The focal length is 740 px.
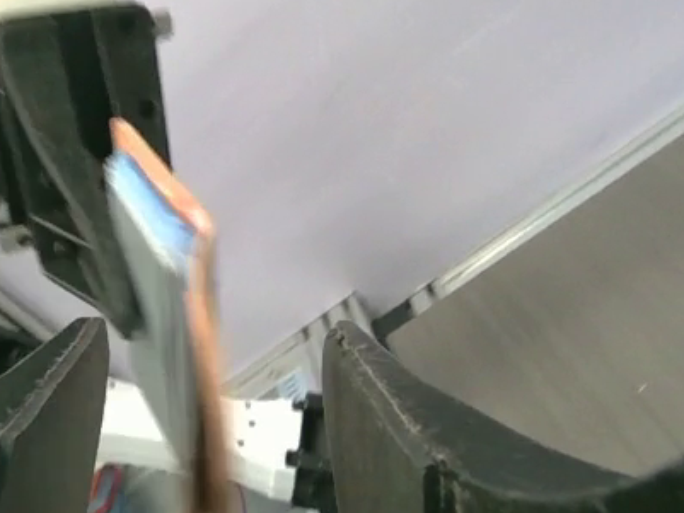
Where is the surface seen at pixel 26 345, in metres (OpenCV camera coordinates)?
(-0.252, 0.071, 0.560)

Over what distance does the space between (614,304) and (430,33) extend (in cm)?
30.5

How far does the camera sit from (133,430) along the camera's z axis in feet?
1.743

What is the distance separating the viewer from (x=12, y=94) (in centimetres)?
24.7

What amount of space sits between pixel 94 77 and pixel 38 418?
20.4 centimetres

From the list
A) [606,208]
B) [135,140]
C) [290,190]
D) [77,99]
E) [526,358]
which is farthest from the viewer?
[290,190]

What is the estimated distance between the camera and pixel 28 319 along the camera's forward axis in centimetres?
77.6

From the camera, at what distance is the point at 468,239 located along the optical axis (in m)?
0.886

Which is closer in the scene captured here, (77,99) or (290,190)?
(77,99)

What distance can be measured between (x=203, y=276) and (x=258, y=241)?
24.81 inches

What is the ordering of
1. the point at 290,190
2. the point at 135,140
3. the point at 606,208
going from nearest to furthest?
the point at 135,140, the point at 606,208, the point at 290,190

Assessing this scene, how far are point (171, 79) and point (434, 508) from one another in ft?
2.256

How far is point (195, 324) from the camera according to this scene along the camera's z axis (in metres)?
0.206

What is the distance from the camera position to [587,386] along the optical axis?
0.631m

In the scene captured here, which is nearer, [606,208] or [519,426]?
[519,426]

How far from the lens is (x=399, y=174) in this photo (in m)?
0.820

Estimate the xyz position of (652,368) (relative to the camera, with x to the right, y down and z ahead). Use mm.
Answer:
(234, 86, 610)

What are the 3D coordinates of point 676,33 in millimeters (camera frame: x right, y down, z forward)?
(333, -227, 803)

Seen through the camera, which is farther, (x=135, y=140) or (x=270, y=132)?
(x=270, y=132)

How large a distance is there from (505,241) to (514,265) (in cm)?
7.7

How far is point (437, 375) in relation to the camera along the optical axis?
0.731 m

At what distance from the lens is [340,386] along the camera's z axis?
0.123 metres

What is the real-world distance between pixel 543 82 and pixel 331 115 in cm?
22.1
